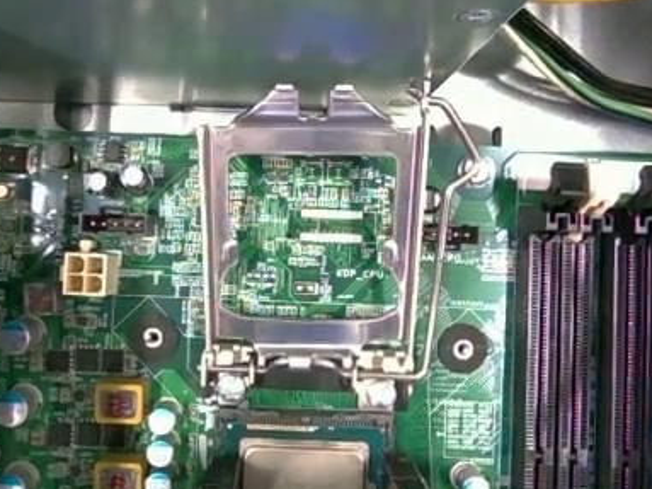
Range to pixel [383, 179]?
1. 0.10 m 2. 0.17 m
Answer:
2
Range to pixel [354, 218]?
1. 0.06 m 2. 0.10 m 3. 0.28 m 4. 0.17 m
Answer:
4
Range to pixel [167, 416]?
1. 0.02 m 2. 0.16 m 3. 0.08 m 4. 0.05 m
Answer:
2
Range to pixel [291, 166]?
1. 0.09 m 2. 0.05 m 3. 0.32 m 4. 0.17 m
Answer:
4
Range to pixel [48, 104]?
1. 0.28 m 2. 0.17 m 3. 0.47 m
Answer:
2
Range to pixel [392, 385]?
1. 0.08 m 2. 0.17 m
Answer:
2
Determine the distance from pixel [354, 218] to pixel [392, 385].
1. 0.24 m 2. 0.07 m 3. 0.13 m 4. 0.04 m
Answer:
4
Work out how far pixel [637, 336] is from the camera's viewpoint.
1. 0.36 m 2. 0.17 m
Answer:
2
